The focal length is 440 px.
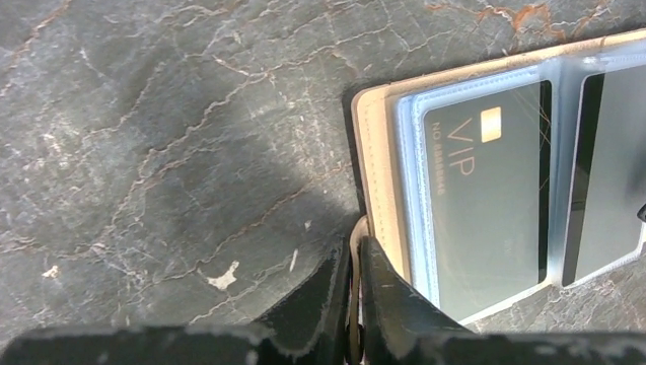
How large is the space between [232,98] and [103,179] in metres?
0.041

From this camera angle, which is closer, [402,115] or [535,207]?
[402,115]

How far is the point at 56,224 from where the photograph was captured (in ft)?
0.401

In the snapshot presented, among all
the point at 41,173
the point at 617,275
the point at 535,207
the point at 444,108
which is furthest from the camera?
the point at 617,275

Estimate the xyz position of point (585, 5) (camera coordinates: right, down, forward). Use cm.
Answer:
(9.7, -6.6, 15.5)

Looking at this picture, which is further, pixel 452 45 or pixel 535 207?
pixel 535 207

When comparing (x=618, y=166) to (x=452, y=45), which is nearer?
(x=452, y=45)

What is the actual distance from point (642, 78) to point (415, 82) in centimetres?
10.2

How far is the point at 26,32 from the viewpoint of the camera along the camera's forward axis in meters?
0.108

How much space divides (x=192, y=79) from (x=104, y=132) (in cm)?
2.6

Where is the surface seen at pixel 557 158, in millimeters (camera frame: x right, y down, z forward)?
(91, -9, 164)

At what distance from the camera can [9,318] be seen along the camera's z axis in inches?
4.93

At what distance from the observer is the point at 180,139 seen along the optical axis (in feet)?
0.411

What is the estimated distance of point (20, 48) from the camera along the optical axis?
10.8 cm

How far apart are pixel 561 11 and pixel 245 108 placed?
11.8 cm

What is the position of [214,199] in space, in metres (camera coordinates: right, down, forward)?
(-0.032, 0.005, 0.133)

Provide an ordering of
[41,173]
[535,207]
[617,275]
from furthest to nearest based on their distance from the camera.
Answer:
[617,275], [535,207], [41,173]

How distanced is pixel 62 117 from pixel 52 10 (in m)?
0.025

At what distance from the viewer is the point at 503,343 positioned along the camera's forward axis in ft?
0.105

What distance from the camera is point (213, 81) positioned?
0.124 metres

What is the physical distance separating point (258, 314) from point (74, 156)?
0.228ft

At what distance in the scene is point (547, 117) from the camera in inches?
6.15

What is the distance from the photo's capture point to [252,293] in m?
0.146
